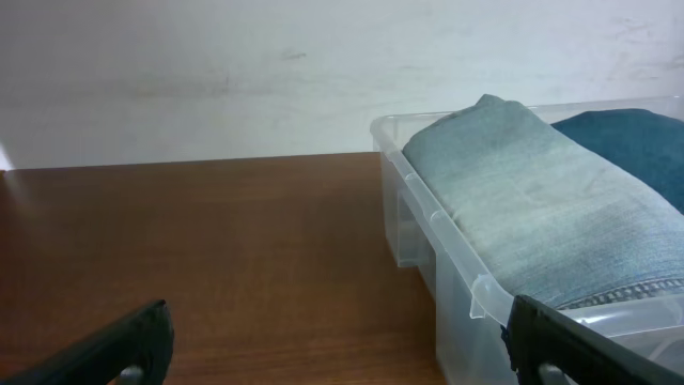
Operator: What distance separates the point at (188, 101) from the camera?
1) 89.2cm 2) 57.9cm
Robot: 2)
Operator: How far does the camera sit from the point at (354, 190)?
1) 51.8cm 2) 25.3cm
Robot: 1)
Operator: Which is farther away in this picture, the point at (193, 56) or the point at (488, 336)?
1) the point at (488, 336) 2) the point at (193, 56)
Robot: 2)
Operator: Give me the range from the camera to the point at (43, 20).
1) 101.3cm 2) 51.2cm
Robot: 2)
